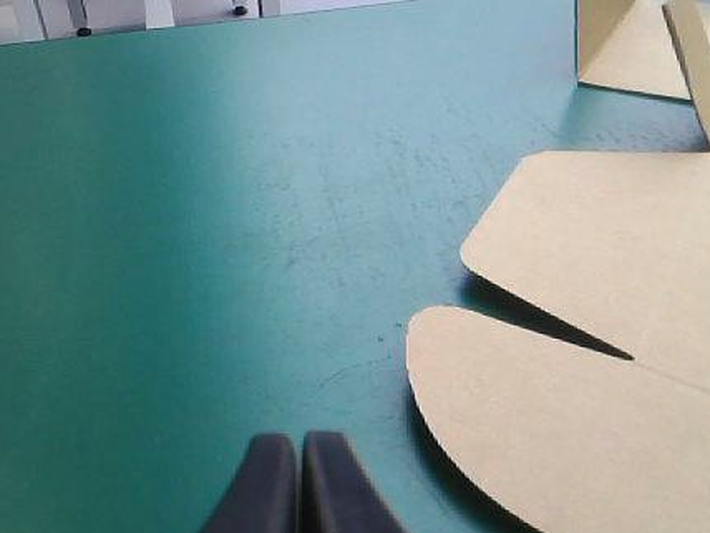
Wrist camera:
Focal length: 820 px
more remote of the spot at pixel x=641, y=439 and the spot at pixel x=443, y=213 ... The spot at pixel x=443, y=213.
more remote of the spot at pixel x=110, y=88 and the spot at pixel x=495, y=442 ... The spot at pixel x=110, y=88.
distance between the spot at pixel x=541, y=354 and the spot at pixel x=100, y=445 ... 203 millimeters.
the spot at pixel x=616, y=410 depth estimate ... 357 millimeters.
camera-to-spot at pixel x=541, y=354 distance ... 385 millimeters.
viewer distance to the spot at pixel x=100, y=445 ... 353 millimeters.
